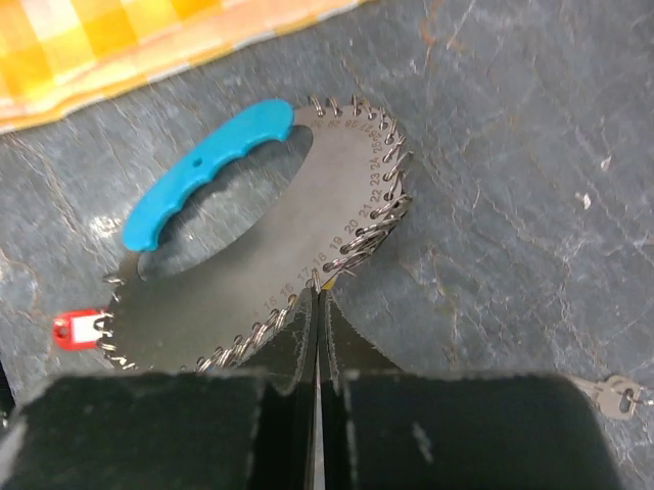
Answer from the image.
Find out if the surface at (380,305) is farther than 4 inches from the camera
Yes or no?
Yes.
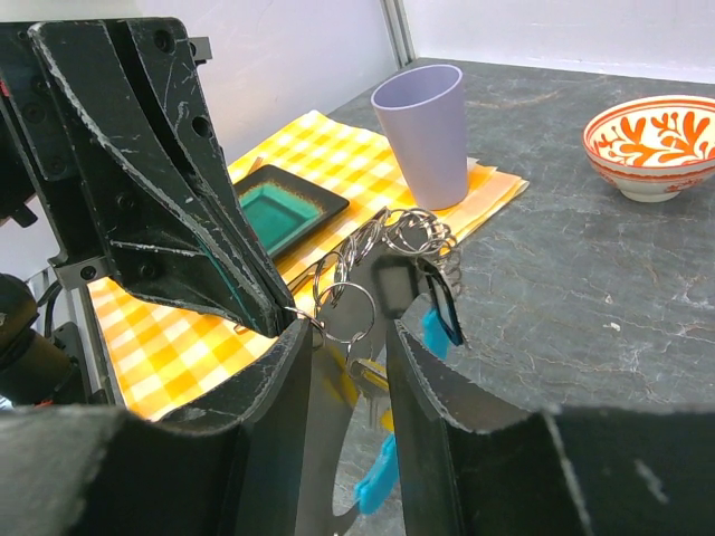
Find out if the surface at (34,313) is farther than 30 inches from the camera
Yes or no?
No.
